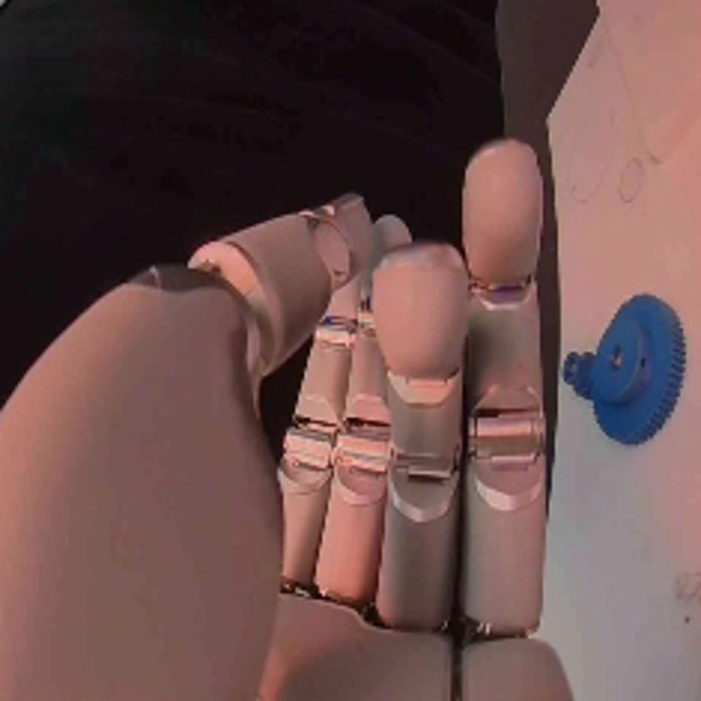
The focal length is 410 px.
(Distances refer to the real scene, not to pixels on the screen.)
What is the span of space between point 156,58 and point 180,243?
44.5cm

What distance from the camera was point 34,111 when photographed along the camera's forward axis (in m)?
0.67

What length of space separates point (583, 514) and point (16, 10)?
1.61 meters

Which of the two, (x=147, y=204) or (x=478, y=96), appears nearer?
(x=147, y=204)

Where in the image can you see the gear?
(636, 365)

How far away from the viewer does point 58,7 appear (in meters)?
0.81

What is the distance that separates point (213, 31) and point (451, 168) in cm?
60.1

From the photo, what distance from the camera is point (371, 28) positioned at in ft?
2.78

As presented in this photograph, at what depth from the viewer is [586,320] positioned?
25.5 cm

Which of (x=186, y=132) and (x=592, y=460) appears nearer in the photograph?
(x=592, y=460)

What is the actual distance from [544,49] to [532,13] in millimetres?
79

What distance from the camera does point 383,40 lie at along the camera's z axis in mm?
839

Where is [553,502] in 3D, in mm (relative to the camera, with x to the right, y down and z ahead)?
(132, 74, 241)

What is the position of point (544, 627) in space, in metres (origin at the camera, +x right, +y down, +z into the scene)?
(0.120, 0.124, 0.207)

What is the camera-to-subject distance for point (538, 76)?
38.7cm

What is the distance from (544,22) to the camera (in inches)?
15.04

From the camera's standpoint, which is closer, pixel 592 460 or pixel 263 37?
pixel 592 460

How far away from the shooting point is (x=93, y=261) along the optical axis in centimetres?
58.5
